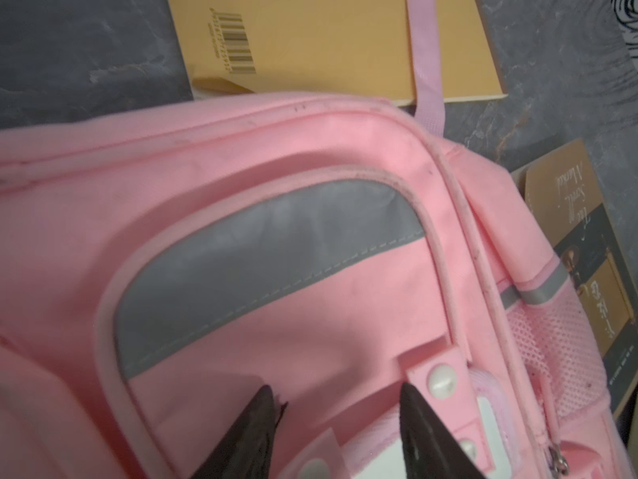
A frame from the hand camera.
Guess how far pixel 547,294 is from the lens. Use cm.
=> Roughly 13.9 cm from the viewpoint.
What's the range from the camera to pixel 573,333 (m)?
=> Estimated at 0.140 m.
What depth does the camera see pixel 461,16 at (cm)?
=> About 22.4 cm.
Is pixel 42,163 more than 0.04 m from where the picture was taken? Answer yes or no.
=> yes
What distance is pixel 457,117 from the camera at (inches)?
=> Estimated at 8.3 in.
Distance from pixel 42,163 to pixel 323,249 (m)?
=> I'd say 0.089 m.
